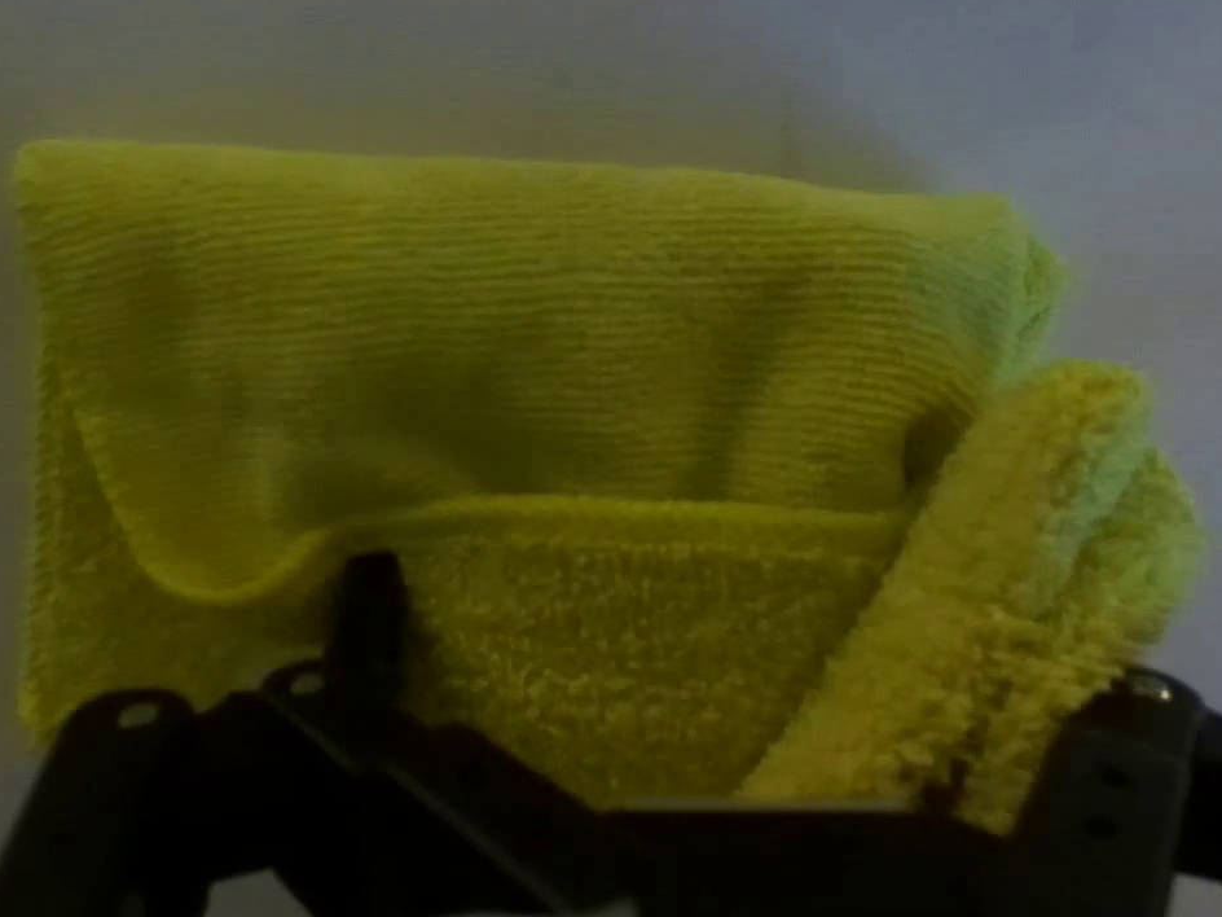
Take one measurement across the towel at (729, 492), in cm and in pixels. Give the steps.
Real size ≈ 16.5 cm
Endpoints: (38, 449), (1194, 521)
Size in the image = √((1194 − 38)² + (521 − 449)²) = 1158 px
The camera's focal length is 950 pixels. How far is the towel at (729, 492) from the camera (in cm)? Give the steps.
Depth = focal length × real size / size in the image = 950 × 16.5 / 1158 = 13.5 cm
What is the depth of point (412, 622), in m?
0.147
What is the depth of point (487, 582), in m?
0.144
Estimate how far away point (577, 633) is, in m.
0.144
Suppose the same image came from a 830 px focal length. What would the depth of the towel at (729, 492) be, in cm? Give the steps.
Depth = focal length × real size / size in the image = 830 × 16.5 / 1158 = 11.8 cm
